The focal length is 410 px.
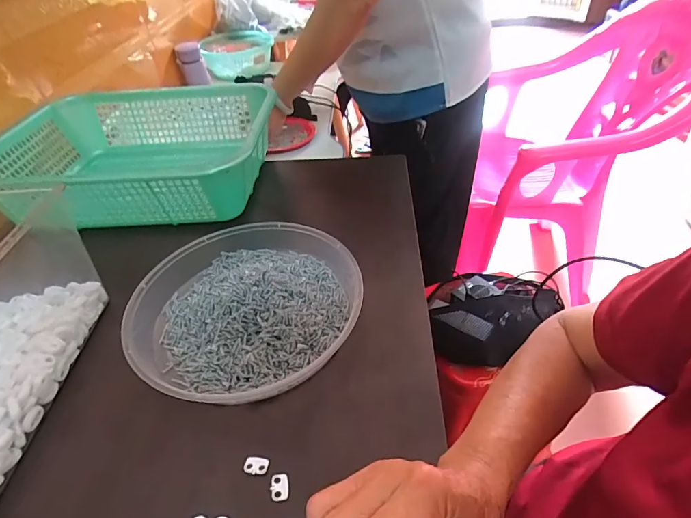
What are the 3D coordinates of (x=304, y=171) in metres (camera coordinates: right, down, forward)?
(-0.071, -0.154, 0.734)

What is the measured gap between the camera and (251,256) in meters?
0.514

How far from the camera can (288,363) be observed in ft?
1.295

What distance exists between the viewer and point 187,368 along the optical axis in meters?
0.404

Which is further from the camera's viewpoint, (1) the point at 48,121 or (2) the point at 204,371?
(1) the point at 48,121

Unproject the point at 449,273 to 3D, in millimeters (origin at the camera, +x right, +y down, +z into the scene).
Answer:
(264, 36, 1032)

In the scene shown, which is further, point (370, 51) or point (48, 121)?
point (370, 51)

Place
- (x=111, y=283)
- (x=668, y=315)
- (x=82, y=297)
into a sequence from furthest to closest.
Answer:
1. (x=111, y=283)
2. (x=82, y=297)
3. (x=668, y=315)

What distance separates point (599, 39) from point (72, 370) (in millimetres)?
1636

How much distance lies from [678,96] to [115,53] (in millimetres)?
1632

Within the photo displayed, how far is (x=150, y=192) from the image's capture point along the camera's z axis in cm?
53.2

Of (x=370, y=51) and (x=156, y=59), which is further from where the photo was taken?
(x=156, y=59)

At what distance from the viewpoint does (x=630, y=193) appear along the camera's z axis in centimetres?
162.2

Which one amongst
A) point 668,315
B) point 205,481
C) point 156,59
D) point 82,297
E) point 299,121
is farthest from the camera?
point 156,59

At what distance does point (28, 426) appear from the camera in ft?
1.215

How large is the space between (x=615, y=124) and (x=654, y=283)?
44.77 inches

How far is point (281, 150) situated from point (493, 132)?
2.740 ft

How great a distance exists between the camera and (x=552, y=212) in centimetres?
115.2

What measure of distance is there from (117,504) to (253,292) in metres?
0.197

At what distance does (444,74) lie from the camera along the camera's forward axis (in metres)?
0.798

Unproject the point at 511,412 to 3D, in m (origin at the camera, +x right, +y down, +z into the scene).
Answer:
(0.128, 0.118, 0.311)

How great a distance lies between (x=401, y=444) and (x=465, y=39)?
0.814 metres

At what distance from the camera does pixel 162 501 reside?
317mm
